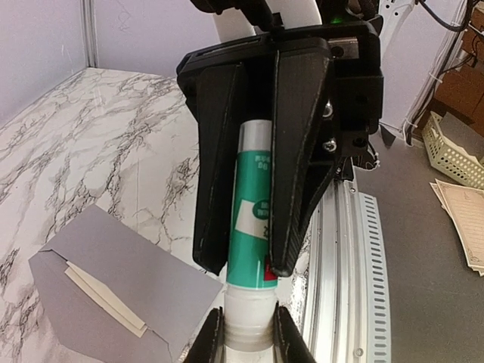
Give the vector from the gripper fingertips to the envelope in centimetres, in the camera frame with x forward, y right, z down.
16.8, -8.6, 6.9

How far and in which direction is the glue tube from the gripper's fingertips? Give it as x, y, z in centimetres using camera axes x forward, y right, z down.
-1.2, 0.1, -1.5

